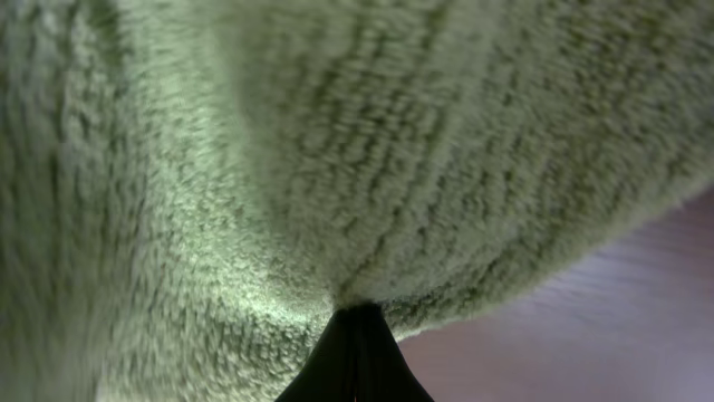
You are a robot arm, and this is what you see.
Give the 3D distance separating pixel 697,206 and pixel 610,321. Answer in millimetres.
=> From pixel 697,206 to pixel 610,321 it is 53 mm.
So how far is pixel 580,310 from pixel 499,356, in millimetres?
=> In the real scene, pixel 580,310 and pixel 499,356 are separated by 35 mm, point to point.
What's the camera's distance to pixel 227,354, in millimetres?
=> The estimated depth of pixel 227,354 from the camera is 123 mm.
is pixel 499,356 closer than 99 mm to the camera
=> No.
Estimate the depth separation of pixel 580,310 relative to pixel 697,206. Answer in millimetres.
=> The depth offset of pixel 580,310 relative to pixel 697,206 is 23 mm.
